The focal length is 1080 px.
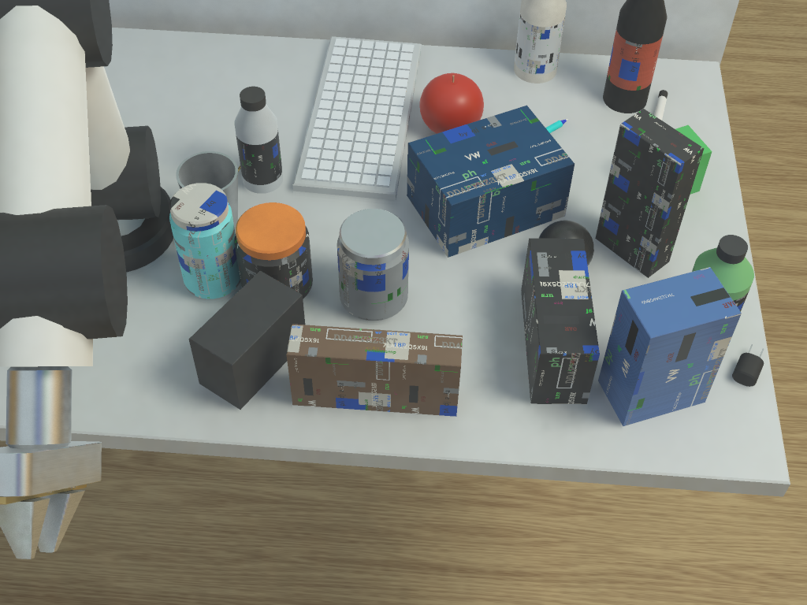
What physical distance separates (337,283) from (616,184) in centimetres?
34.2

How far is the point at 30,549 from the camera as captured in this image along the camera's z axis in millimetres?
817

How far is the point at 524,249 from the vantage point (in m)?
1.310

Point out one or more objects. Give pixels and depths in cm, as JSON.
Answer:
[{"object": "box", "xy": [667, 345], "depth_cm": 105.1}]

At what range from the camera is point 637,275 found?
4.219ft

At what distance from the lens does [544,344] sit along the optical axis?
110.5 centimetres

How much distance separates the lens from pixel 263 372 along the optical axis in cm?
116.4

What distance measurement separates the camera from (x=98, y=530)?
2.036m

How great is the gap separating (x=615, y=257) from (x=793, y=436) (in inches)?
42.40

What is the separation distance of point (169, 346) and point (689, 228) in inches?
25.30

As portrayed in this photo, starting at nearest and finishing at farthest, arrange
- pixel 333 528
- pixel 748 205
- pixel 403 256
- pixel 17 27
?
1. pixel 17 27
2. pixel 403 256
3. pixel 333 528
4. pixel 748 205

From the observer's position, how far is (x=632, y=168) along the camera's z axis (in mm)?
1202

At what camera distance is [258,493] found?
2.088 meters

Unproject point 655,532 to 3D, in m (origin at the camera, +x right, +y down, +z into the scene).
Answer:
(0.475, 0.434, 2.047)

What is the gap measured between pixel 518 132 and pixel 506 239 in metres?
0.130

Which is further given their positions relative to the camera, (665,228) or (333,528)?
(333,528)

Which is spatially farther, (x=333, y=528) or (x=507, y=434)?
(x=333, y=528)

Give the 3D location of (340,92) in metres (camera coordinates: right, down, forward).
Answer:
(-0.084, -0.283, 1.462)
